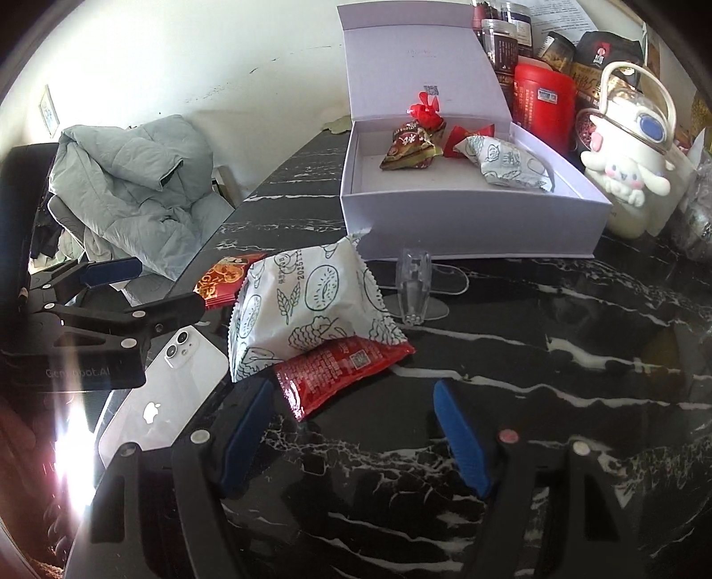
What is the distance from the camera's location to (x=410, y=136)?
0.265 metres

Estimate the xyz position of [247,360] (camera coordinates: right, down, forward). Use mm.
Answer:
(-60, 29, 145)

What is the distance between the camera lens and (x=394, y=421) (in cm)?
13.4

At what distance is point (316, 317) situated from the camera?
0.136 metres

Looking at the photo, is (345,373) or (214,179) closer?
(345,373)

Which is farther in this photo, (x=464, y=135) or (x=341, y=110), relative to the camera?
(x=341, y=110)

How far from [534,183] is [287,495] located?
0.342 meters

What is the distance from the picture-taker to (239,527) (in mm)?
104

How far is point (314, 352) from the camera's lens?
158 millimetres

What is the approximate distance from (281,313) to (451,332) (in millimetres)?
101

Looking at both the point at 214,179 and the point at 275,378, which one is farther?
the point at 214,179

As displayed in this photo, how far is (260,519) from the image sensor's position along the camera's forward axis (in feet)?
0.352

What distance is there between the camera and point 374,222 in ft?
0.580

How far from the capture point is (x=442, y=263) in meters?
0.196

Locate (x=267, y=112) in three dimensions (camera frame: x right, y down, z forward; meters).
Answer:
(-0.232, -0.527, 0.572)

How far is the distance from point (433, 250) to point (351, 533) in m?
0.188

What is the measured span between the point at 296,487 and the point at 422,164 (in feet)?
1.071

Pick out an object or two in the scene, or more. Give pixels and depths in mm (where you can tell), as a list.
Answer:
- white phone (165, 392): 153 mm
- cream character bottle (632, 174)
- white printed packet (303, 303): 142 mm
- open white box (467, 223): 171 mm
- clear plastic stand (414, 290)
- red packet (343, 370): 149 mm
